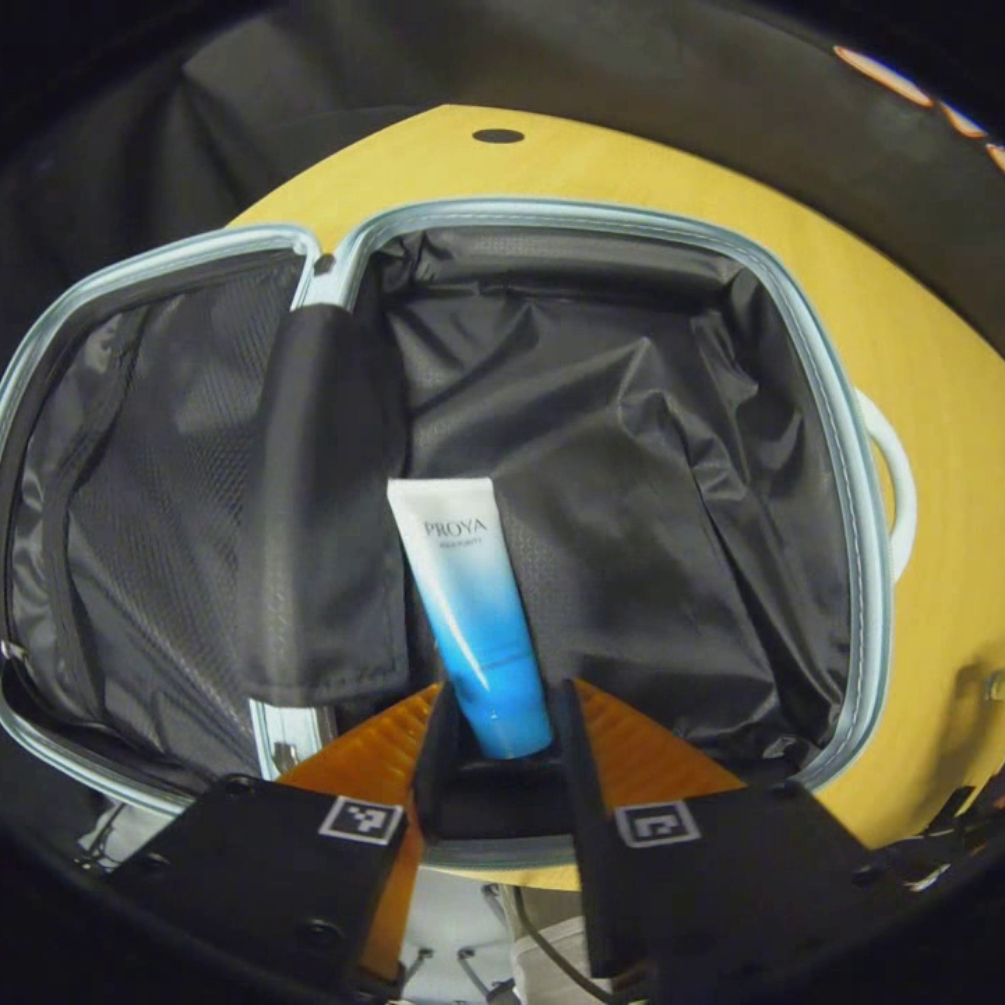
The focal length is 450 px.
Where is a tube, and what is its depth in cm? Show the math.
Position in the image: (444, 507)
Endpoints: (430, 624), (520, 602)
Size in pixels = √((520 - 430)² + (624 - 602)²) = 93 px
Actual size ≈ 3.6 cm
Distance from the camera = focal length · actual size / size in pixels = 450 · 3.6 / 93 = 17.4 cm
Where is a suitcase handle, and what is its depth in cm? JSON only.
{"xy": [880, 430], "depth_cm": 18.0}
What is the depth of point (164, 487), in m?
0.148
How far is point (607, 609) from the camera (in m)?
0.190
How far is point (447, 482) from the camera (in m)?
0.179
